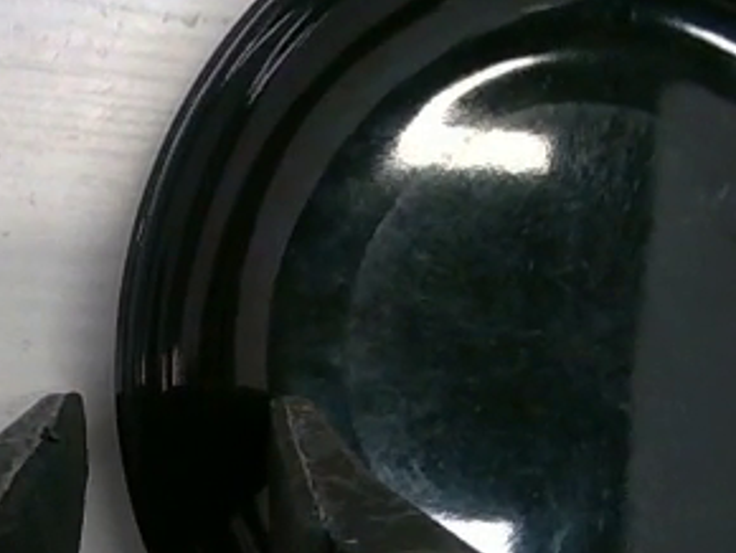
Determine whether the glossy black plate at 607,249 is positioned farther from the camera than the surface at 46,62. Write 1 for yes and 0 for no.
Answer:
1
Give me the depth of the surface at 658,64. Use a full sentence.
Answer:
In this image, the depth of the surface at 658,64 is roughly 16.6 cm.
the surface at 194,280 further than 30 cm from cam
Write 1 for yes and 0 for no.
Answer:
0
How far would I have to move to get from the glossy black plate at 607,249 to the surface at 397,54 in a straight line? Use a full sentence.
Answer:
As the crow flies, the glossy black plate at 607,249 to the surface at 397,54 is 4.6 cm.
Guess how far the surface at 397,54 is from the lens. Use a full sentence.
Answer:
The surface at 397,54 lies at roughly 15.2 cm from the camera.
